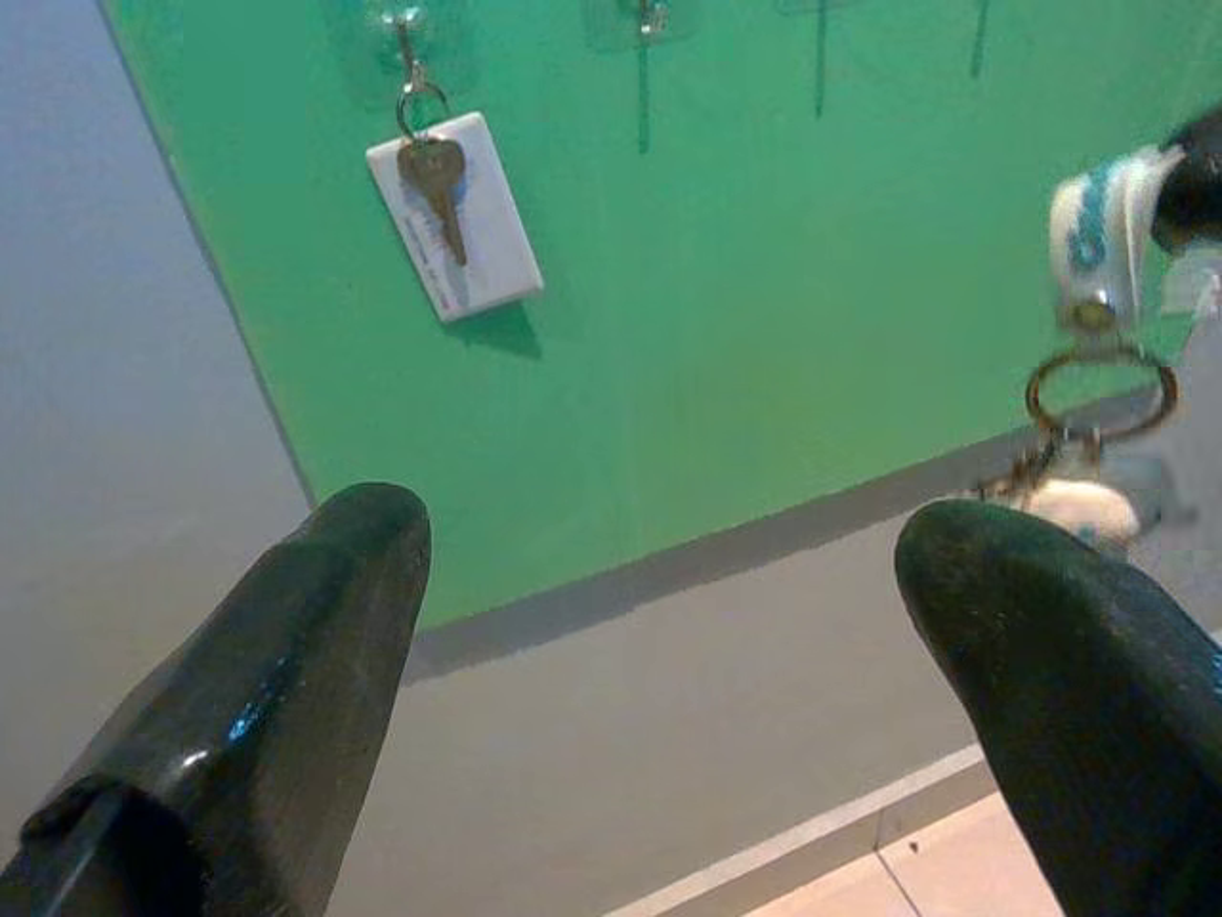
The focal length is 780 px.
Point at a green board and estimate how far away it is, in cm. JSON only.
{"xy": [795, 304], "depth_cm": 42.1}
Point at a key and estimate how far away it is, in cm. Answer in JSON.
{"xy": [430, 163], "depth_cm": 30.8}
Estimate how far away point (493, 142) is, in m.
0.321
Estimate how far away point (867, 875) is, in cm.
82.7
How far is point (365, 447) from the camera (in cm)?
37.2
